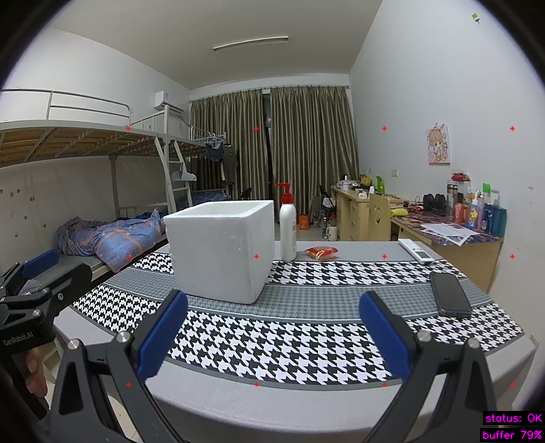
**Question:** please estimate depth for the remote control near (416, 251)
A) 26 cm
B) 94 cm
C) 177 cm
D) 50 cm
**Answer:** D

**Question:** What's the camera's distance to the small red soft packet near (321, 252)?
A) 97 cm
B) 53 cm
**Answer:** B

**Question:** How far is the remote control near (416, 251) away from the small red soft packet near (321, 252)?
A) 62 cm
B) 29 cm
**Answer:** B

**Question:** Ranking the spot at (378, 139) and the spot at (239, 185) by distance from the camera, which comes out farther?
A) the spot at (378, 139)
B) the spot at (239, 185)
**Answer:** B

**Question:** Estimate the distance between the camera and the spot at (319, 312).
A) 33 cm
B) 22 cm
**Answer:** A

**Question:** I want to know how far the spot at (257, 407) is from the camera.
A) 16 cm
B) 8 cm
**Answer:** A

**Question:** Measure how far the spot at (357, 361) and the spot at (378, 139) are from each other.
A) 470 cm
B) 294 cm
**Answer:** B

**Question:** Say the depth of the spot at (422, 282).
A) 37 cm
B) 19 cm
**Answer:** A

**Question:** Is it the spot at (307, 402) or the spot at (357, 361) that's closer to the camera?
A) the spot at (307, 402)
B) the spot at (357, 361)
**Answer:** A

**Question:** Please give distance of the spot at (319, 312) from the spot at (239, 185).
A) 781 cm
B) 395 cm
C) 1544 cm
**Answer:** B

